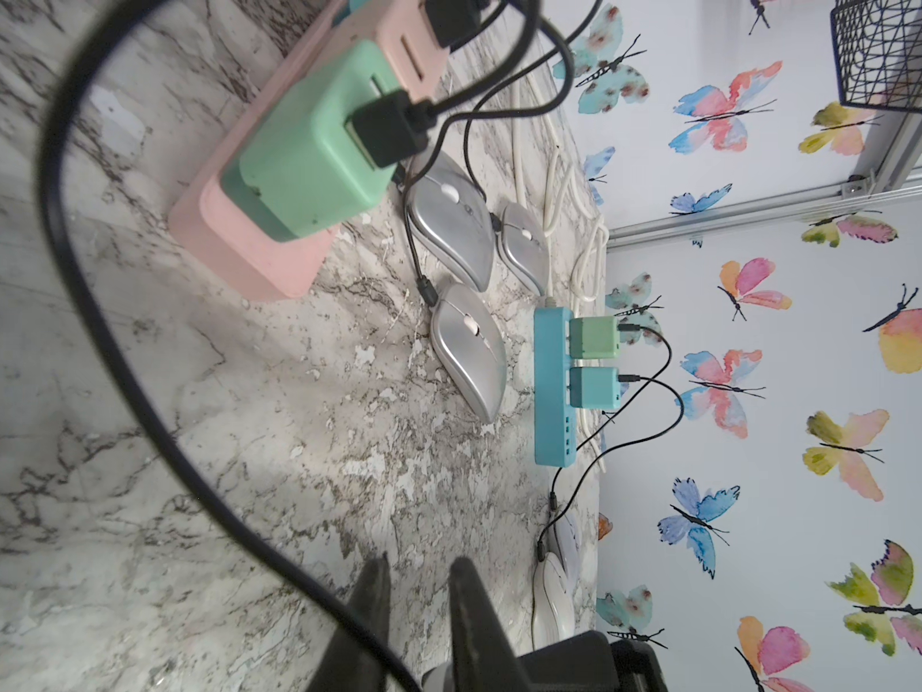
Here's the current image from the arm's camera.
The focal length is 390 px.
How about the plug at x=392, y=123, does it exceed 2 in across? no
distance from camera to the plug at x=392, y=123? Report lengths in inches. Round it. 4 in
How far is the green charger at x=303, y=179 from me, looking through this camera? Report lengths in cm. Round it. 10 cm
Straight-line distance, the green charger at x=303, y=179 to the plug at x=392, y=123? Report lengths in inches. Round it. 1 in
